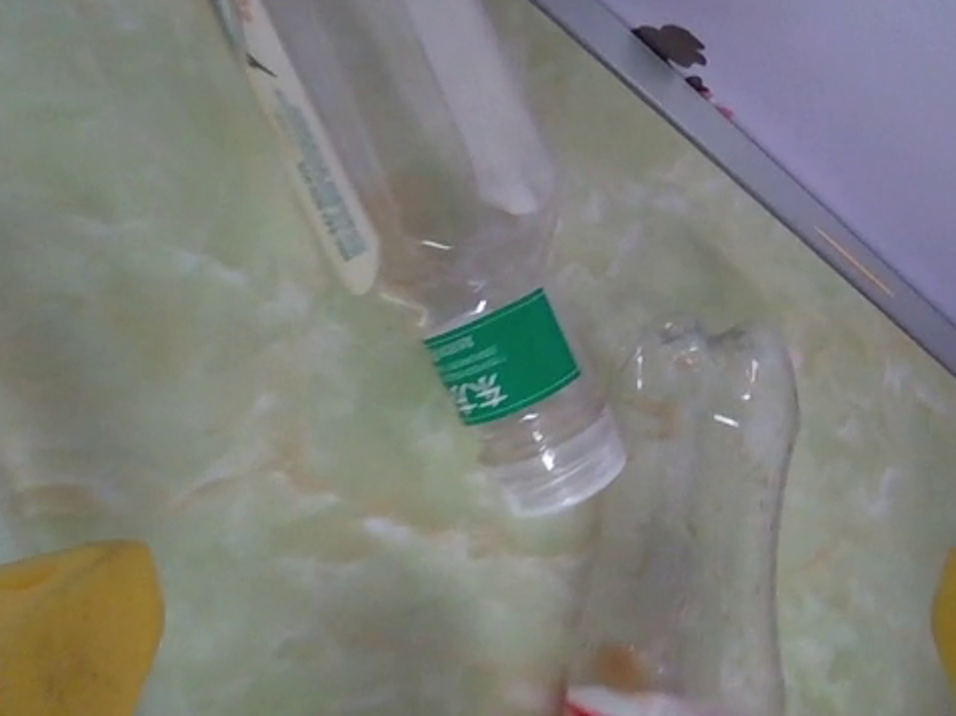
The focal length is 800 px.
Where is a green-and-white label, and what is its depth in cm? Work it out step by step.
Location: (507, 360)
Edge pixels: (447, 387), (562, 335)
Apparent size = √((562 − 447)² + (387 − 335)²) = 126 px
Real size ≈ 3.5 cm
Depth = focal length × real size ÷ apparent size = 800 × 3.5 ÷ 126 = 22.2 cm
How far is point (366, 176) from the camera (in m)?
0.20
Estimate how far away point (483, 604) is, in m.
0.24
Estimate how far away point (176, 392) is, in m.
0.21
